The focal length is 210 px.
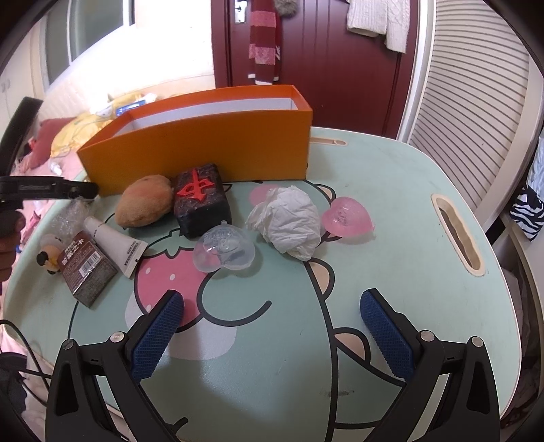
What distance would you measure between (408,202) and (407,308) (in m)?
0.116

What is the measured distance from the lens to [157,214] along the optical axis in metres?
0.144

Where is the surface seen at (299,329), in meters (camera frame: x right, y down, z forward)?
(0.015, 0.054, 0.106)

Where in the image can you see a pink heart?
(347, 214)

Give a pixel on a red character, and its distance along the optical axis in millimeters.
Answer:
(200, 196), 136 millimeters

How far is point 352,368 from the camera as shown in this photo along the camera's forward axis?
8.9 cm

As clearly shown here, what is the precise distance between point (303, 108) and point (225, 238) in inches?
5.36

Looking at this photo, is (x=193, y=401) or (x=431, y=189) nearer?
(x=193, y=401)

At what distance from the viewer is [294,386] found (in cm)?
8.5

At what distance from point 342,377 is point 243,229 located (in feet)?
0.388

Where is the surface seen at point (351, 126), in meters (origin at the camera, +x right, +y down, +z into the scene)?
(0.344, -0.454, 0.777)

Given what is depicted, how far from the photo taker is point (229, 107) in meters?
0.246

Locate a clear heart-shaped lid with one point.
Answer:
[224, 252]

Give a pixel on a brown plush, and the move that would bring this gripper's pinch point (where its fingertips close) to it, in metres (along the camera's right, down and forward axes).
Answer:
(145, 201), offset (-0.097, -0.060, 0.008)

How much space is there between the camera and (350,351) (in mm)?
96

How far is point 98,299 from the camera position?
11.0 centimetres

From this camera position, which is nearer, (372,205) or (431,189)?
(372,205)

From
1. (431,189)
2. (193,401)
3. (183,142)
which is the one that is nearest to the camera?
(193,401)

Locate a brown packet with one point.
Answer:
(87, 272)

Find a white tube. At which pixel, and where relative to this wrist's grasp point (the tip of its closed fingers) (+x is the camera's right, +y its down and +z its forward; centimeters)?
[116,245], offset (-12.0, -2.6, -0.2)

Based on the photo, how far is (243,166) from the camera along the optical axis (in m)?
0.178

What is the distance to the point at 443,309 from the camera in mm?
104

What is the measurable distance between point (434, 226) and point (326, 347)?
15.5cm
